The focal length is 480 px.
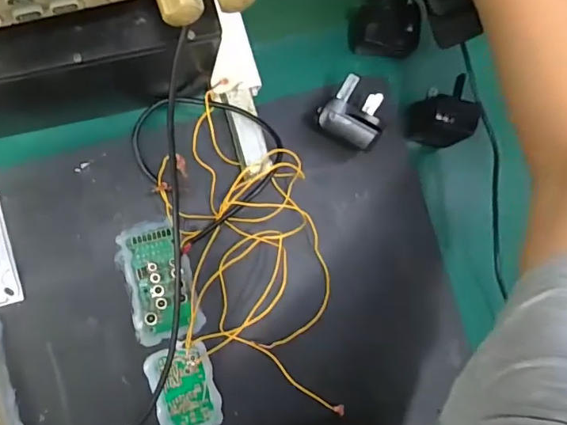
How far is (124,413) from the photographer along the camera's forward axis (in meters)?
0.346

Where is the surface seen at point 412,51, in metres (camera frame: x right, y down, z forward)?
(0.104, -0.134, 0.432)

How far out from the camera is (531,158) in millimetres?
338

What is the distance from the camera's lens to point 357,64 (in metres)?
0.431

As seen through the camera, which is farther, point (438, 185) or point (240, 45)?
point (438, 185)

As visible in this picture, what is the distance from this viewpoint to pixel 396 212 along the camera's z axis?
16.44 inches

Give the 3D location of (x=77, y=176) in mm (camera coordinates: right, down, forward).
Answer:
(-164, -29, 363)

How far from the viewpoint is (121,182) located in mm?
369

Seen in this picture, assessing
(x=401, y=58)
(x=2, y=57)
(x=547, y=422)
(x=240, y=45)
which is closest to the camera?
(x=547, y=422)

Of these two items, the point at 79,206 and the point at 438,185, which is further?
the point at 438,185

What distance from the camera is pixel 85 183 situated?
36.4 cm

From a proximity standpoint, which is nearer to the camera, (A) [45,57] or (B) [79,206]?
(A) [45,57]

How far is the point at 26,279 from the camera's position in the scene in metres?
0.344

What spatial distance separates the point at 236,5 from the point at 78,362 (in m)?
0.275

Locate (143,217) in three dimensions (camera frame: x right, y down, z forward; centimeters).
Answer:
(-11.1, 0.4, 37.1)

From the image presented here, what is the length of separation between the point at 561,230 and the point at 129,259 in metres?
0.285

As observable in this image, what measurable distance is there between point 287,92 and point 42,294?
0.853 feet

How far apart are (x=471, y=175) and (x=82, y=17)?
0.321m

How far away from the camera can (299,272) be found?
393mm

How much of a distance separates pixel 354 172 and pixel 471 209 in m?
0.101

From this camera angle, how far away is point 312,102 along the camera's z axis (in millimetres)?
419

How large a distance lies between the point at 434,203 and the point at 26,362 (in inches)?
14.17

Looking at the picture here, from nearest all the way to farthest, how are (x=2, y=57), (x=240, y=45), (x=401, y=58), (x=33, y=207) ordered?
(x=2, y=57), (x=33, y=207), (x=240, y=45), (x=401, y=58)
